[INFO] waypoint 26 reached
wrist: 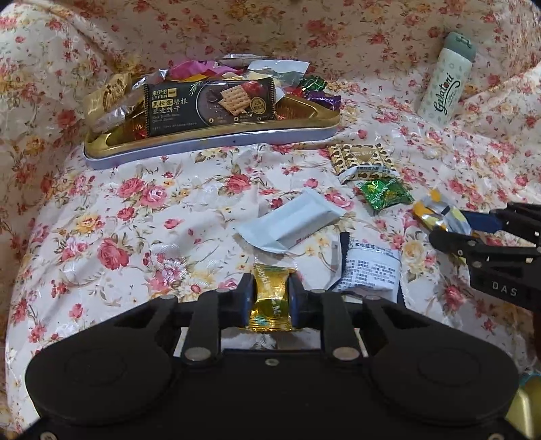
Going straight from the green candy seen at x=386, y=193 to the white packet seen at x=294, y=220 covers 10.1 centimeters.
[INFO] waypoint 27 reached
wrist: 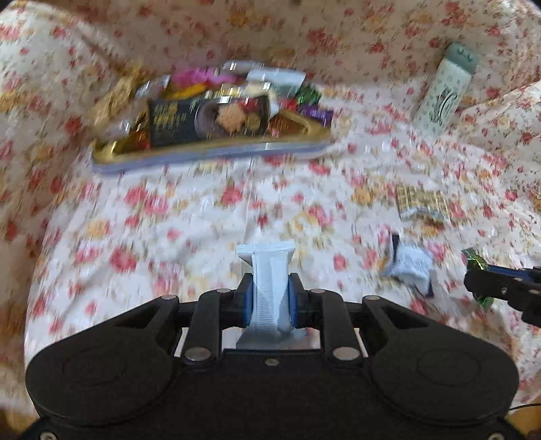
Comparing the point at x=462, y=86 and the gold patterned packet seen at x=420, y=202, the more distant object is the point at x=462, y=86.
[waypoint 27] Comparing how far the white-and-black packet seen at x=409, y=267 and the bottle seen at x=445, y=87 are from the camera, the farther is the bottle.
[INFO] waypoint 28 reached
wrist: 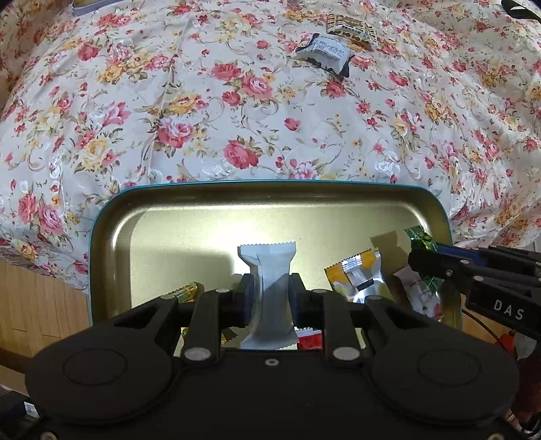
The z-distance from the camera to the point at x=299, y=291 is 11.7 centimeters.
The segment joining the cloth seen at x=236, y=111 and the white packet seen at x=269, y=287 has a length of 14.7 centimeters.
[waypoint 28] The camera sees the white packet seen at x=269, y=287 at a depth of 14.2 centimeters.
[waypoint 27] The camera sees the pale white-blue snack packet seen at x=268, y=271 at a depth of 14.9 centimeters.
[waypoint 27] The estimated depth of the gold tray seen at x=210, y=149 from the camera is 25.6 centimeters.
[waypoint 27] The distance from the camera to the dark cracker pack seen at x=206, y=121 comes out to 25.2 centimeters.
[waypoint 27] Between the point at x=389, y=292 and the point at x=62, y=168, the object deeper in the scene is the point at x=62, y=168.
